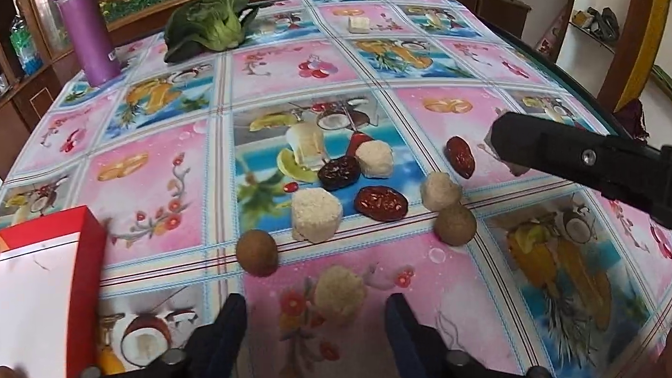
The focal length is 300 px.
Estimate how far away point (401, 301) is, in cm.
10.9
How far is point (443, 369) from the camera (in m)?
0.071
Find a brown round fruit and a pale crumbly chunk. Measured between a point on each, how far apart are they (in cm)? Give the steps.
Brown round fruit: at (257, 248), depth ≈ 13.6 cm
Pale crumbly chunk: at (316, 211), depth ≈ 15.1 cm
Gap in the image plane ≈ 3.3 cm
Depth gap = 15.1 - 13.6 = 1.5 cm
Straight-line distance = √(gap in the image plane² + depth gap²) = √(3.3² + 1.5²) = 3.6 cm
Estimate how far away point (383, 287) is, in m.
0.141
